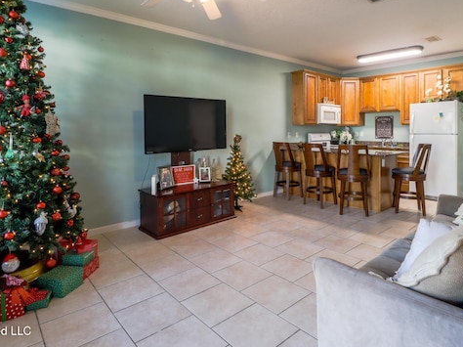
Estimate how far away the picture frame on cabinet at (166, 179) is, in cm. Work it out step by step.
Opposite edges: (163, 166), (167, 188)
True size ≈ 29.0 cm
Size in pixels = √((167 - 163)² + (188 - 166)²) = 22 px
Focal length ≈ 290 px
Depth = focal length × true size / size in pixels = 290 × 29.0 / 22 = 382.3 cm
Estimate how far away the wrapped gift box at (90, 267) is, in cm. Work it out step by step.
Opposite edges: (83, 275), (99, 259)
True size ≈ 20.1 cm
Size in pixels = √((99 - 83)² + (275 - 259)²) = 23 px
Depth = focal length × true size / size in pixels = 290 × 20.1 / 23 = 253.4 cm
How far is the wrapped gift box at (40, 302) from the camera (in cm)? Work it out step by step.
Opposite edges: (46, 289), (27, 311)
True size ≈ 21.1 cm
Size in pixels = √((46 - 27)² + (311 - 289)²) = 29 px
Depth = focal length × true size / size in pixels = 290 × 21.1 / 29 = 211.0 cm
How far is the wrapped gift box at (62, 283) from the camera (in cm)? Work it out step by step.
Opposite edges: (46, 289), (81, 266)
True size ≈ 32.1 cm
Size in pixels = √((81 - 46)² + (289 - 266)²) = 42 px
Depth = focal length × true size / size in pixels = 290 × 32.1 / 42 = 221.6 cm
